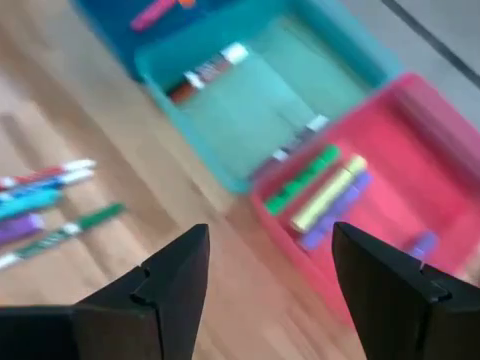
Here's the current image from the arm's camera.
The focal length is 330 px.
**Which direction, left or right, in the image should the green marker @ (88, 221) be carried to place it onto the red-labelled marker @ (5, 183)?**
left

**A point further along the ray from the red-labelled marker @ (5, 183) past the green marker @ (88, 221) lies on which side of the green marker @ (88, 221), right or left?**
right

